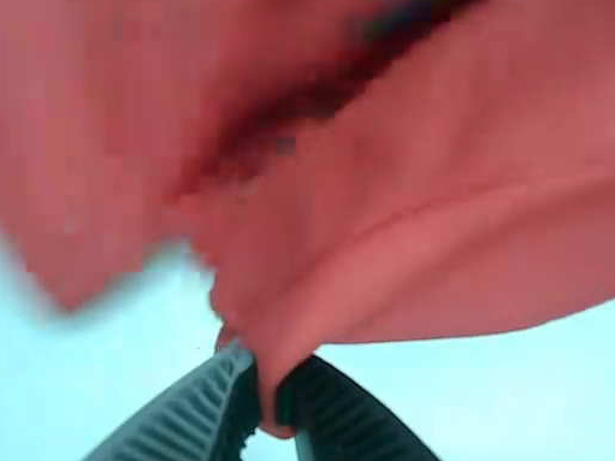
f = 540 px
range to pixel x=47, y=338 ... 8 inches
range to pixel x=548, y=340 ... 7 inches
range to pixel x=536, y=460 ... 8 inches
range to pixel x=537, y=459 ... 8 inches
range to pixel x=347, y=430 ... 4 inches
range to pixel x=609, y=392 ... 8 inches
